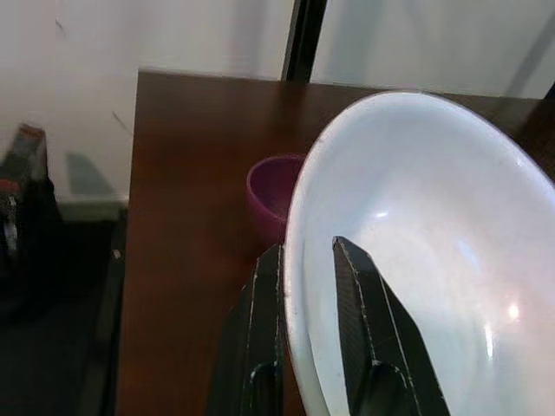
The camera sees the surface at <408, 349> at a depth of 70mm.
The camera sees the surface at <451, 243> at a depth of 161mm.
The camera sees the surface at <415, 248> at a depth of 161mm.
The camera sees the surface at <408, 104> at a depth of 133mm.
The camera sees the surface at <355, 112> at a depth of 122mm.
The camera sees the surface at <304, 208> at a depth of 94mm.
